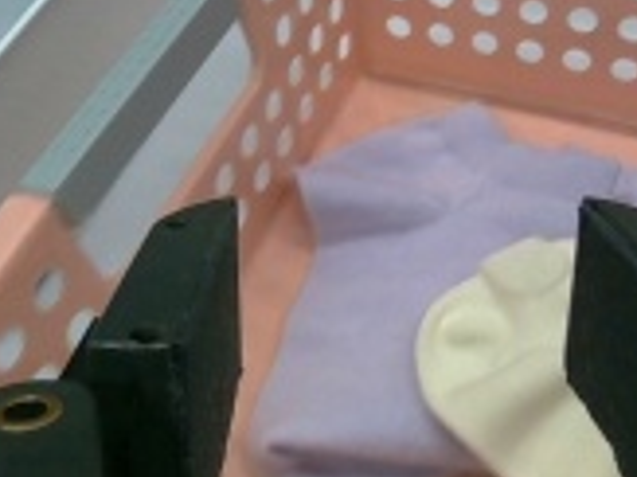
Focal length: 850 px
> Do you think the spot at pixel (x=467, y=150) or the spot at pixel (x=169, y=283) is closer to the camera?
the spot at pixel (x=169, y=283)
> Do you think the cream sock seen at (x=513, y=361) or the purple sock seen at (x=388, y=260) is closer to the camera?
the cream sock
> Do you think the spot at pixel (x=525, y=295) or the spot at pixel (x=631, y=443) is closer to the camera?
the spot at pixel (x=631, y=443)
